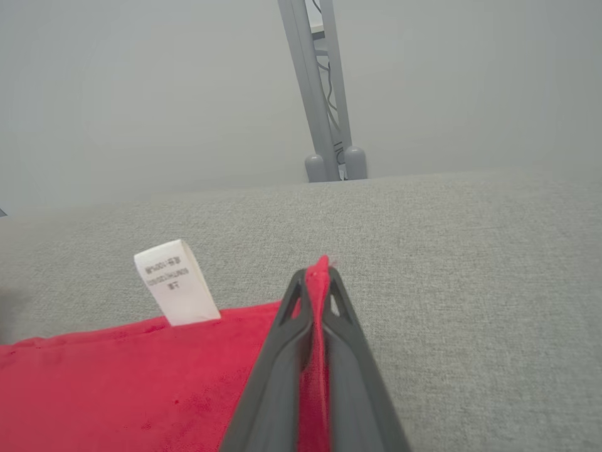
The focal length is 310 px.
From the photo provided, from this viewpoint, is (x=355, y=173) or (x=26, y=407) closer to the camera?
(x=26, y=407)

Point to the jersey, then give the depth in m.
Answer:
[99, 389], 0.148 m

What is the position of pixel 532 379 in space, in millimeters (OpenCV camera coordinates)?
(99, 65, 121)

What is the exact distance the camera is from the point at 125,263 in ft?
0.831

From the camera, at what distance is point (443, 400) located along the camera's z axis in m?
0.123

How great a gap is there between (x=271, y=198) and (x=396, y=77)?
0.337 metres

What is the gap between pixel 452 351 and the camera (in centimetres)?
13.8

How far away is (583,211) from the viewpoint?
0.191 m

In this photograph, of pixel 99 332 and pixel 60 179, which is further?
pixel 60 179

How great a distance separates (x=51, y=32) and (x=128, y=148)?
0.710ft

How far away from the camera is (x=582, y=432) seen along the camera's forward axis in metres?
0.103

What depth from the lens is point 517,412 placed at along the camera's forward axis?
4.46 inches

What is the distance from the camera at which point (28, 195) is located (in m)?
0.832

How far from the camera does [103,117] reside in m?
0.627

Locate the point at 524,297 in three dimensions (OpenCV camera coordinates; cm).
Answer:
(11.5, 3.7, 15.2)

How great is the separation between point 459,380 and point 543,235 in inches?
4.47

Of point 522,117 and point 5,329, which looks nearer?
point 5,329

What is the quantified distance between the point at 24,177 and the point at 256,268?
2.919 feet
